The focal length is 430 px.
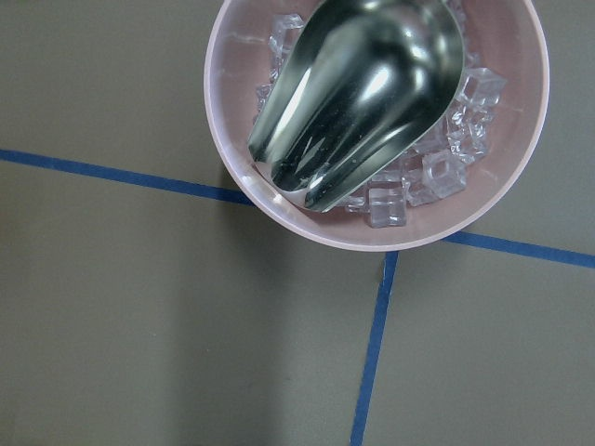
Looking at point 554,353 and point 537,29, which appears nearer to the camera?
point 537,29

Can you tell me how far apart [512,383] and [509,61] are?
0.244 metres

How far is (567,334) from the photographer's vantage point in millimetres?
340

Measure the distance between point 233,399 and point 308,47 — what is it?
27.6 cm

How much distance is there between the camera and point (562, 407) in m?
0.341

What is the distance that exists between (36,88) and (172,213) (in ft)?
0.509

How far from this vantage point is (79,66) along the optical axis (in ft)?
1.168

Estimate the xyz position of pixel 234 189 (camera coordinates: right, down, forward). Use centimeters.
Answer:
(-5.2, -2.7, 35.2)

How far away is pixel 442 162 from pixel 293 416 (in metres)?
0.233

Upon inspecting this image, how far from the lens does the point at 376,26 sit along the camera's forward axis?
0.856ft

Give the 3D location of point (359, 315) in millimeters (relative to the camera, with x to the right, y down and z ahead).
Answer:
(49, 76, 348)

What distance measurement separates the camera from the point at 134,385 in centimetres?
35.9

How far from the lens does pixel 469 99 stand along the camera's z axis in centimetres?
29.2

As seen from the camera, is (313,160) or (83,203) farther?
(83,203)

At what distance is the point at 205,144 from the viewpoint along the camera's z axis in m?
0.353

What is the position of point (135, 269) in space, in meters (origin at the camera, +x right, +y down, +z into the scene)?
(-0.136, 0.040, 0.357)

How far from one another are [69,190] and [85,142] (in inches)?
1.65

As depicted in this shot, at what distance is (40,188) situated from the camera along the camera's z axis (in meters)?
0.360

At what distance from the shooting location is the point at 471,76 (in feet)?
0.948

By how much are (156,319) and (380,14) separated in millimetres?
283

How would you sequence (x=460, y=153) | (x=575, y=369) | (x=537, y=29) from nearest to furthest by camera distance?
(x=537, y=29) → (x=460, y=153) → (x=575, y=369)

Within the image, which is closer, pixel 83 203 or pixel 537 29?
pixel 537 29

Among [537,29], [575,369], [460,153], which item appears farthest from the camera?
[575,369]
